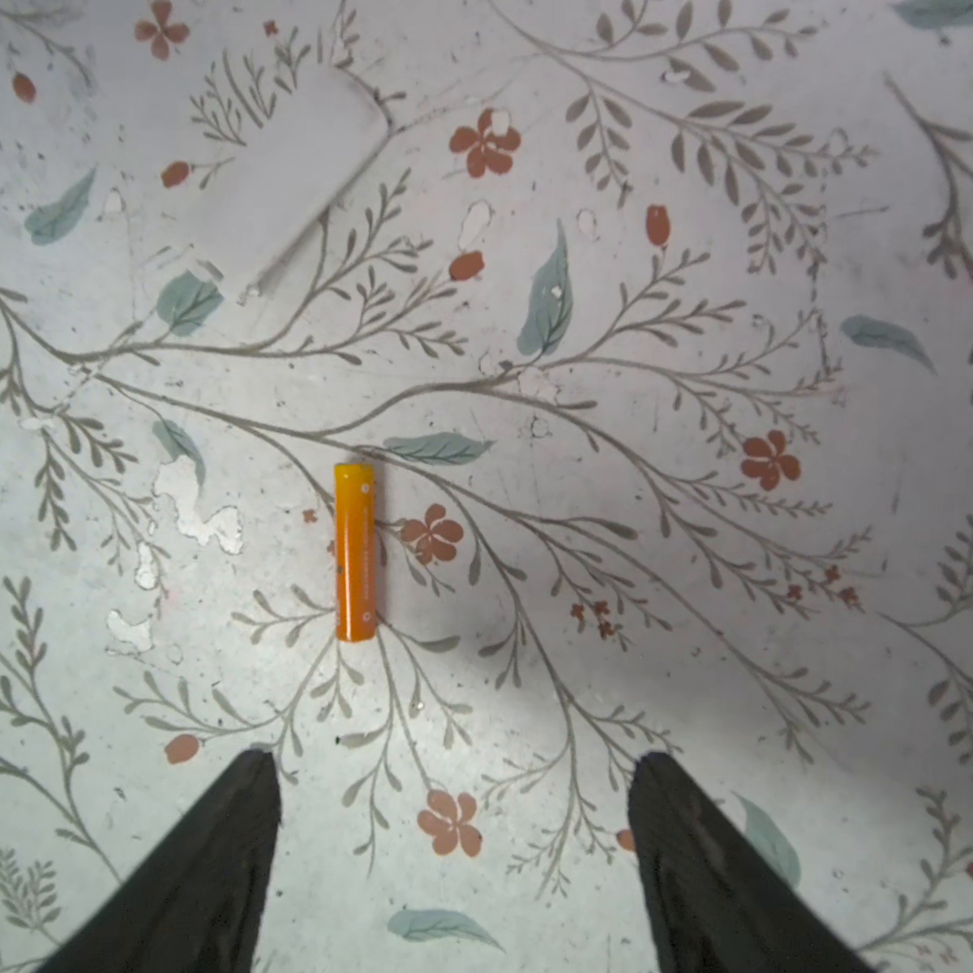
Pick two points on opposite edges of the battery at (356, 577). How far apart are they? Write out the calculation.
Actual size ≈ 4.4 cm
Endpoints: (355, 463), (357, 642)
Apparent size = √((357 − 355)² + (642 − 463)²) = 179 px
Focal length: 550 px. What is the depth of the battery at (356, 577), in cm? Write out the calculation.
Depth = focal length × actual size / apparent size = 550 × 4.4 / 179 = 13.5 cm
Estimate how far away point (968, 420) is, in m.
0.14
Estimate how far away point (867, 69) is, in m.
0.13
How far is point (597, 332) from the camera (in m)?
0.14
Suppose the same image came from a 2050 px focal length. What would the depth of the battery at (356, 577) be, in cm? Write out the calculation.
Depth = focal length × actual size / apparent size = 2050 × 4.4 / 179 = 50.4 cm
